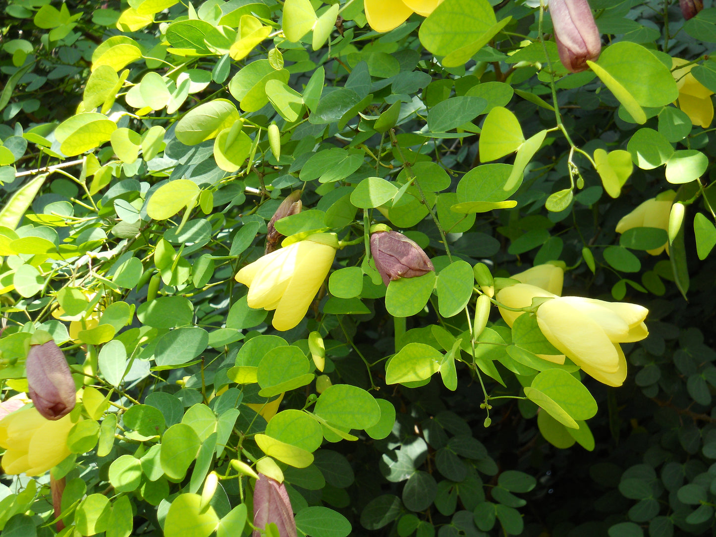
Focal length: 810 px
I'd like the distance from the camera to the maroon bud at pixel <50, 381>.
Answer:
41.5 cm
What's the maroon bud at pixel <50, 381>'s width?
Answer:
2.3 cm
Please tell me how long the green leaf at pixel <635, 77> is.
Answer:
4.0 cm
